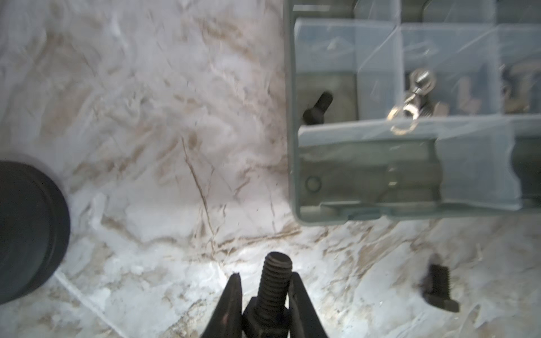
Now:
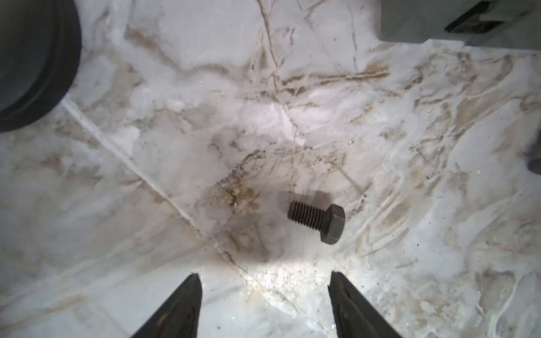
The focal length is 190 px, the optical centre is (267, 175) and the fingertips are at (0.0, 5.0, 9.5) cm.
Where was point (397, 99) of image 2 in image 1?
[308, 250]
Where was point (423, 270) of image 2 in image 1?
out of view
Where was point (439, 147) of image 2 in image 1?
[346, 286]
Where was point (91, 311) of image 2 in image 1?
out of view
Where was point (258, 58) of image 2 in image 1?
[199, 229]
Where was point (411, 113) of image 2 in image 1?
[321, 261]
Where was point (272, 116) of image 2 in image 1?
[210, 272]
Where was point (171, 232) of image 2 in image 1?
out of view
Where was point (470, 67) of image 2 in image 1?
[366, 221]
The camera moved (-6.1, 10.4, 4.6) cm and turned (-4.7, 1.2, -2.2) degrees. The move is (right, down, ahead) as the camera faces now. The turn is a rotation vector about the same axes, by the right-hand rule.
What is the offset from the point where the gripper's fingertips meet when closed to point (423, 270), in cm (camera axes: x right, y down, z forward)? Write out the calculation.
Same point in image 1: out of view, so can't triangulate
Depth: about 14.3 cm
Right of the camera: about 11.8 cm
Down from the camera: about 6.7 cm
From the fingertips = (right, down, depth) - fingertips = (11.8, 6.7, 14.3) - (0.0, 5.0, 9.5) = (11.8, 1.7, 4.8) cm
Between the fingers? no
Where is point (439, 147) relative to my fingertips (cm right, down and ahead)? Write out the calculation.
Same point in image 1: (346, 286)
Lens distortion: small, but non-square pixels can throw off triangulation
Depth: about 14.1 cm
Right of the camera: about 12.9 cm
Down from the camera: about -1.9 cm
From the fingertips = (right, down, depth) - fingertips = (12.9, -1.9, 14.1) - (0.0, 5.0, 9.5) = (12.9, -6.9, 4.6) cm
Between the fingers? no
